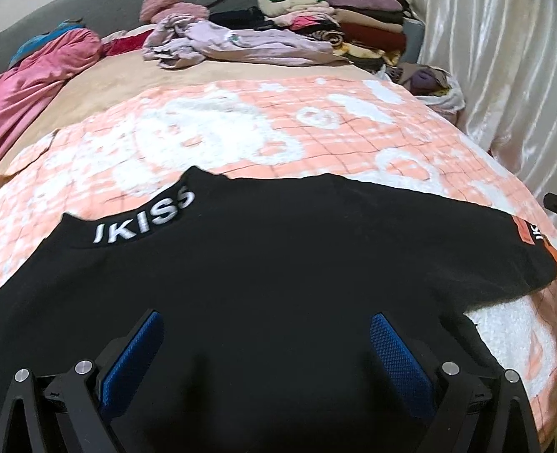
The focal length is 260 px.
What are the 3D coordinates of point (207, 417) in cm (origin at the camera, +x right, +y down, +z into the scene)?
(-3.7, 10.2, 10.5)

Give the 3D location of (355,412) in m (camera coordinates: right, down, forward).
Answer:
(0.045, 0.104, 0.113)

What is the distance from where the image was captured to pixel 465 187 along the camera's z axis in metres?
0.292

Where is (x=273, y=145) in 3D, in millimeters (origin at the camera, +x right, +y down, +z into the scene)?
(-6, -98, 300)

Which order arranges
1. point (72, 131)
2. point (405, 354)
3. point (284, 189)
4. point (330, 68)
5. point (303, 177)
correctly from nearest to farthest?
point (405, 354)
point (284, 189)
point (303, 177)
point (72, 131)
point (330, 68)

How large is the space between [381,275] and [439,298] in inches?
2.03

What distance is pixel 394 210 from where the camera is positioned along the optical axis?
23.1 cm

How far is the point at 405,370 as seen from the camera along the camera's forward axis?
73 millimetres

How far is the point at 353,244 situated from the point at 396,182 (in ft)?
0.433

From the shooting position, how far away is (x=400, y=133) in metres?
0.369

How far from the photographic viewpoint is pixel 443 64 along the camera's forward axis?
47.06 inches

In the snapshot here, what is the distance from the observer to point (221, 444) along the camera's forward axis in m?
0.095

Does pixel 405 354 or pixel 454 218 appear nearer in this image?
pixel 405 354

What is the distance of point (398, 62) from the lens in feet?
4.410

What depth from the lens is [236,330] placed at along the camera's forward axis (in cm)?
14.3

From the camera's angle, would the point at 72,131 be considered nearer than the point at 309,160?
No

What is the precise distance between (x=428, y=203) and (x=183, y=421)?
29.1 centimetres

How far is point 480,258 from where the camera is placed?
195 millimetres

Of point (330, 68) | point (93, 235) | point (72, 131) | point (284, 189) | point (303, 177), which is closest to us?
point (93, 235)

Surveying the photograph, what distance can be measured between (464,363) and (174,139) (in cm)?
38.6

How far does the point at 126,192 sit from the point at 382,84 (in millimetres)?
653

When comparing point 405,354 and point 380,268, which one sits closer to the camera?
point 405,354

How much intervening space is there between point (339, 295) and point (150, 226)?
0.151 meters
